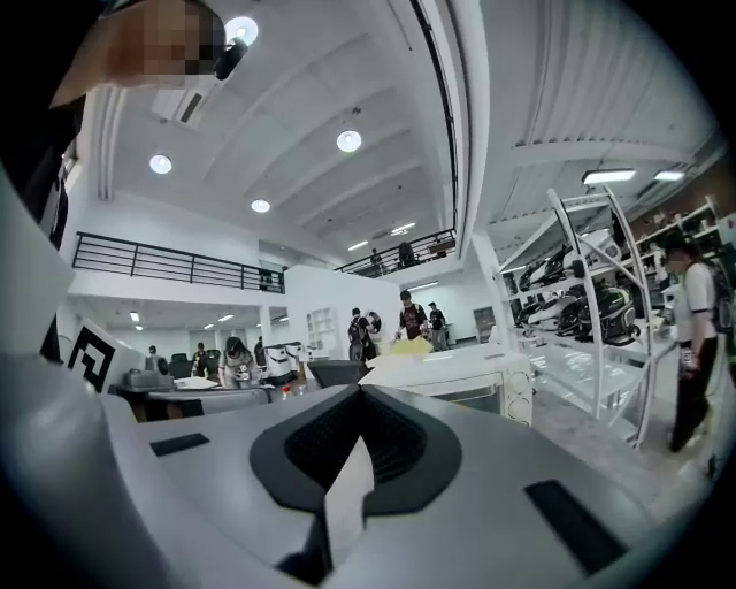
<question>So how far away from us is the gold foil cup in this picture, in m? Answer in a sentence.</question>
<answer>The camera can't see the gold foil cup from here.</answer>
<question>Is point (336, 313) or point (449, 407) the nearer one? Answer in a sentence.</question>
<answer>Weighing point (336, 313) against point (449, 407) for camera distance, the nearer is point (449, 407).</answer>
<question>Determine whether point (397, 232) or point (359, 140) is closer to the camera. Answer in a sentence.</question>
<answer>Out of point (397, 232) and point (359, 140), closest to the camera is point (359, 140).</answer>
